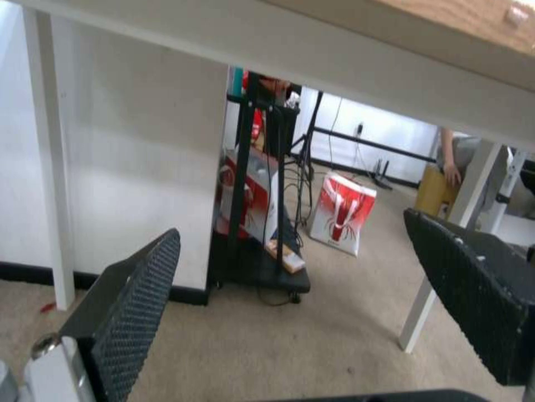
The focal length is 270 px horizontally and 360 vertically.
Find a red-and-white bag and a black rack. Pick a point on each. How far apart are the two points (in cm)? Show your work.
Red-and-white bag: at (344, 205), depth ~ 145.5 cm
Black rack: at (238, 260), depth ~ 108.9 cm
Difference across the image ~ 55.6 cm
Depth difference = 145.5 - 108.9 = 36.6 cm
Straight-line distance = sqrt(difference across the image**2 + depth difference**2) = sqrt(55.6**2 + 36.6**2) = 66.6 cm
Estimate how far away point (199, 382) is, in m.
0.738
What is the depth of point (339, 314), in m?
1.105
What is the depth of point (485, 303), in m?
0.073
